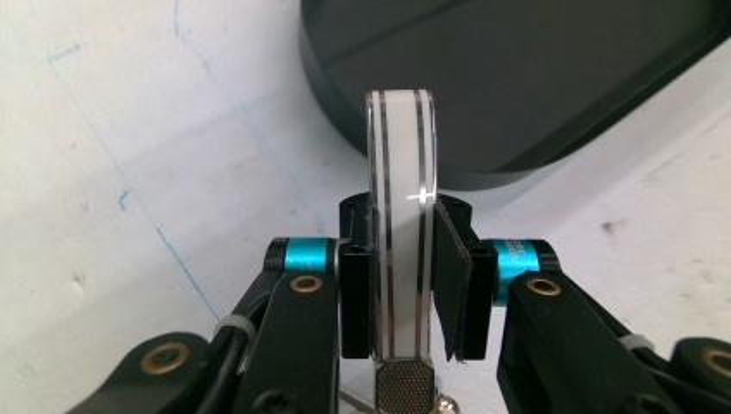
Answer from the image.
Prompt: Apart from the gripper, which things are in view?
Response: A white object with silver stripes and a textured metal end, a black tray-like item with a raised rim, and a white surface marked with blue lines are in view.

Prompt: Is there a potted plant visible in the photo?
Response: No, there is no potted plant visible in the photo.

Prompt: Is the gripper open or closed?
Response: Closed around an object.

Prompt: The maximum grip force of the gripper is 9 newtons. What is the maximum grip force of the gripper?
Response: The maximum grip force of the gripper is 9 newtons.

Prompt: How far does the surface at (387, 150) sit from the white key fob at (400, 214)? Answer in a sentence.
Response: The straight-line distance between the white key fob at (400, 214) and the surface at (387, 150) is 1.6 cm.

